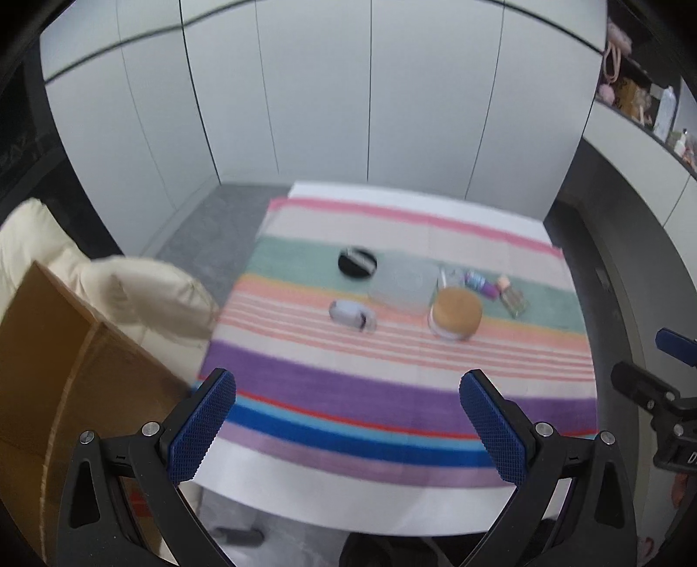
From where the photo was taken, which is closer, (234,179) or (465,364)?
(465,364)

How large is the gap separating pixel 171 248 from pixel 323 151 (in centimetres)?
86.5

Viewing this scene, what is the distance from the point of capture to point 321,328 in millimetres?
324

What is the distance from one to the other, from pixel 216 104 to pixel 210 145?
0.273 metres

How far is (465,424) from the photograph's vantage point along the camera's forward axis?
249mm

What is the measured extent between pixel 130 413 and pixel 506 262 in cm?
53.9

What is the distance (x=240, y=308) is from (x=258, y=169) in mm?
1208

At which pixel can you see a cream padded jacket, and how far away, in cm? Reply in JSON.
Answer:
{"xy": [131, 297], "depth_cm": 31.2}

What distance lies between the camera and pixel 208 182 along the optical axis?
1.296m

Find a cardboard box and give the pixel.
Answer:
[57, 367]

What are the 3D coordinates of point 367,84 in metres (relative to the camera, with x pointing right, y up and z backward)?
(0.081, 0.818, -0.809)

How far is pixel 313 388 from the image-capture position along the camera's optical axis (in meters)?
0.279

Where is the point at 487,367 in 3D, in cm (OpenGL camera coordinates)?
(17.3, -8.9, -28.8)

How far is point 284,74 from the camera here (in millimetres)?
821

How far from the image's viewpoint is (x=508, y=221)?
45.1 centimetres

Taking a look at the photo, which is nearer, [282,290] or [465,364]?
[465,364]

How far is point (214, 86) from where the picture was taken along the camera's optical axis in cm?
88.3

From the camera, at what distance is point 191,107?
93.8 centimetres

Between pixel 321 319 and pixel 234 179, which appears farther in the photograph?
pixel 234 179
